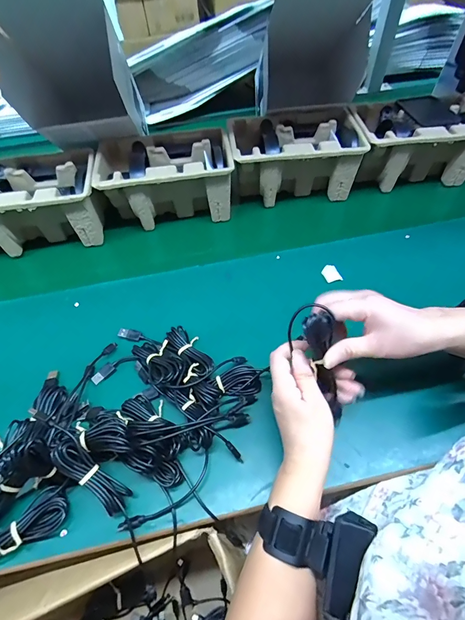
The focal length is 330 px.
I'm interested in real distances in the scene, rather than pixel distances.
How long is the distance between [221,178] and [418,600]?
0.531 meters

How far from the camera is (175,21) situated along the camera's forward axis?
5.364ft

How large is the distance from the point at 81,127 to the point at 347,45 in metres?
0.495

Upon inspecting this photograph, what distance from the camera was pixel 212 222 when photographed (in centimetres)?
61.8

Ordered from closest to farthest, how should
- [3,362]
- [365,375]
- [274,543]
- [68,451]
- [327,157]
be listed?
1. [274,543]
2. [68,451]
3. [365,375]
4. [3,362]
5. [327,157]

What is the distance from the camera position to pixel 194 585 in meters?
0.516

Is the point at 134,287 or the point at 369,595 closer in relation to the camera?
the point at 369,595

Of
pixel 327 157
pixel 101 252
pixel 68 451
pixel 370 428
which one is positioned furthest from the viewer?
pixel 101 252

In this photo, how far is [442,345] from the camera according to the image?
1.049 ft

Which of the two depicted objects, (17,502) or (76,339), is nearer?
(17,502)

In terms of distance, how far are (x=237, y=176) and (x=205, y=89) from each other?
16.98 inches

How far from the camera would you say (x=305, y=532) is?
0.272 meters

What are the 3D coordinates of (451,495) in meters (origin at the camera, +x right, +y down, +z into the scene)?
(0.157, 0.133, 0.239)

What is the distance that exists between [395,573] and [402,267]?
1.458 feet

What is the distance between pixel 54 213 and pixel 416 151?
0.622 metres

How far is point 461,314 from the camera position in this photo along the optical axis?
0.334 metres

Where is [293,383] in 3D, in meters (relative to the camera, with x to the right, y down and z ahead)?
(0.060, 0.072, 0.330)

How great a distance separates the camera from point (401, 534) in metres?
0.238

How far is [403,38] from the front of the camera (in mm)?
802

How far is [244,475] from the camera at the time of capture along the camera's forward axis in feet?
1.180

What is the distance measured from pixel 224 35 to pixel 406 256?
0.678m

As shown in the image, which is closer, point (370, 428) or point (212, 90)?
point (370, 428)

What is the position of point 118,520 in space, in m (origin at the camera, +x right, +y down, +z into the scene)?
(-0.116, 0.213, 0.338)
